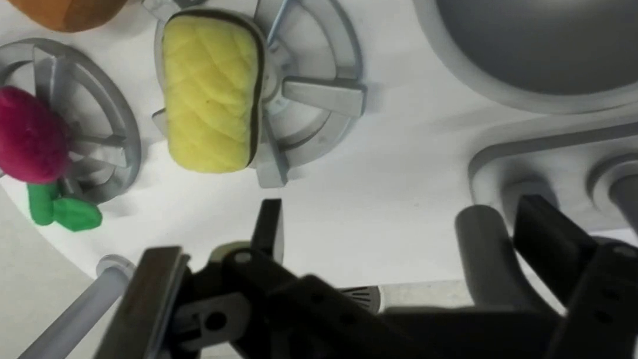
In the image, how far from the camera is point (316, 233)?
347mm

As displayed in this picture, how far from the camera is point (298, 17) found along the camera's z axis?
10.45 inches

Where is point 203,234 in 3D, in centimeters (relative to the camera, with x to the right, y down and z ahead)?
(-10.0, 4.8, 37.5)

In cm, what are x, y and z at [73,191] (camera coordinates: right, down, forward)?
(-19.4, 0.9, 34.4)

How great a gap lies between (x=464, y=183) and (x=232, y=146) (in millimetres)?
158

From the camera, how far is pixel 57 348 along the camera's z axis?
349mm

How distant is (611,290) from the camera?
3.48 inches

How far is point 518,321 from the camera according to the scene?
0.091 meters

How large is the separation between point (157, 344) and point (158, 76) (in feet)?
0.839

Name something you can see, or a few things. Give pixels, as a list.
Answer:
- sink (559, 104)

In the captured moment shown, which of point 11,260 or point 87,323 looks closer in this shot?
point 87,323

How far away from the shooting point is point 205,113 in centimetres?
24.1

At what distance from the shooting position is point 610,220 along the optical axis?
26.0 cm

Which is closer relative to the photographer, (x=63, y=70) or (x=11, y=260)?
(x=63, y=70)

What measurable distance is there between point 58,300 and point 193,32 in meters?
1.380

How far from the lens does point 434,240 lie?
1.060ft

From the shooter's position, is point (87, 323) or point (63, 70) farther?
point (87, 323)

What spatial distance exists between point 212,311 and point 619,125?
25.6 centimetres
